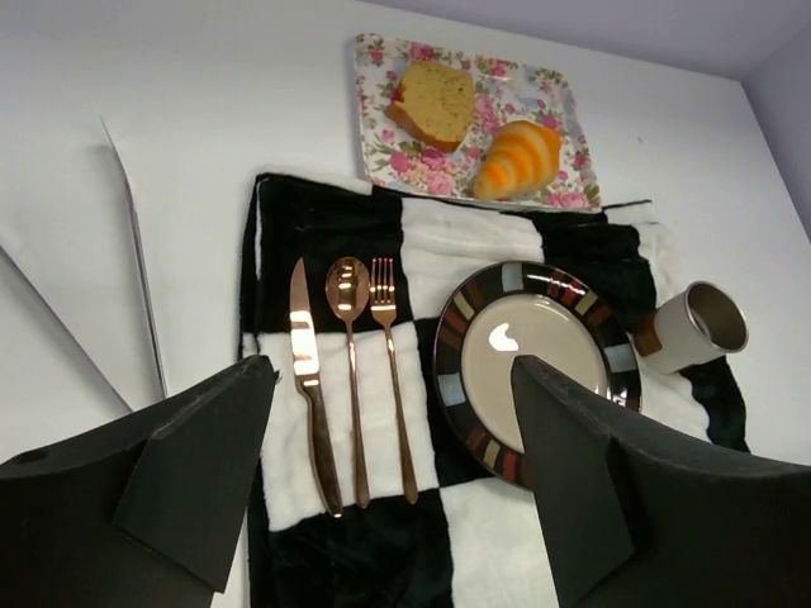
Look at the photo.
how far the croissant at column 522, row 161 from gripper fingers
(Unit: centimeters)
43.1 cm
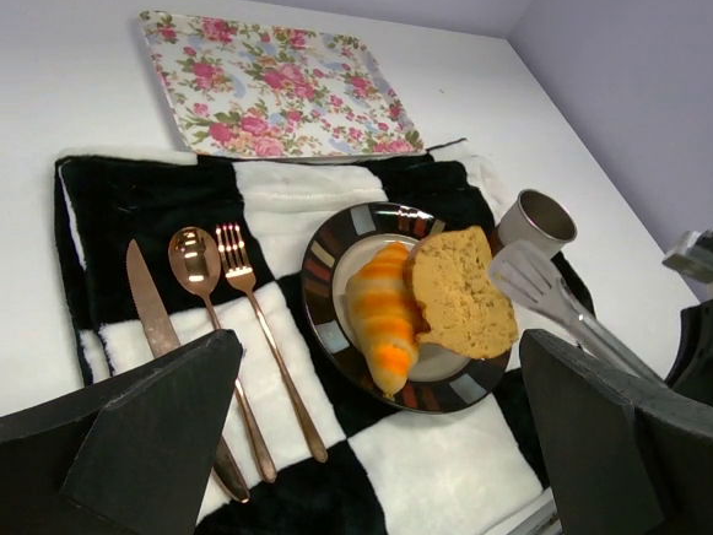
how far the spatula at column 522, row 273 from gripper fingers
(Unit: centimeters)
26.8 cm
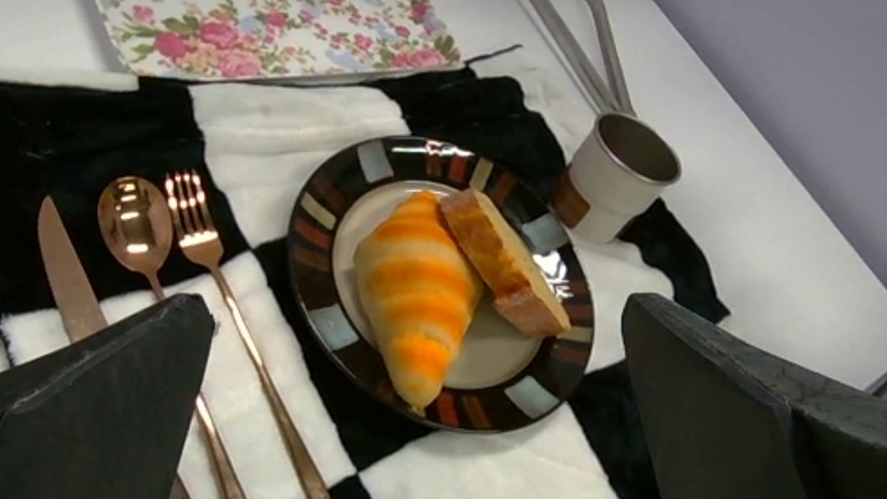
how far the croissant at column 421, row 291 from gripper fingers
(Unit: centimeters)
26.3 cm
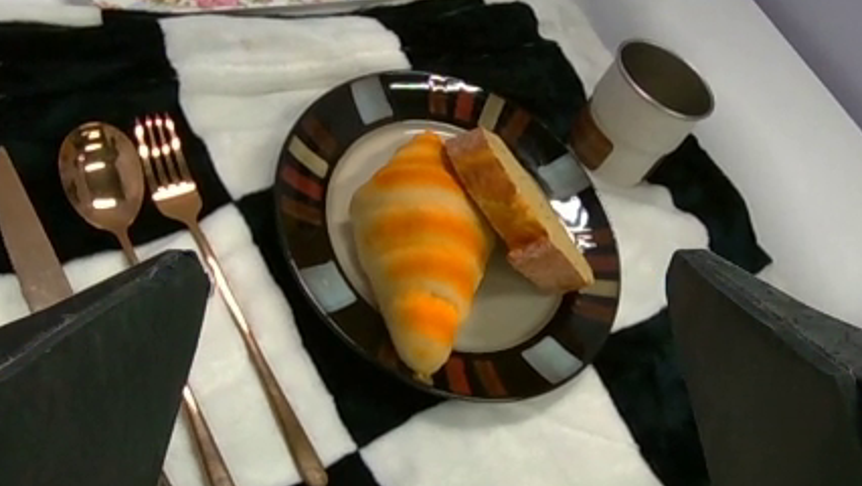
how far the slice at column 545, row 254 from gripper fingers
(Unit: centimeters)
27.5 cm
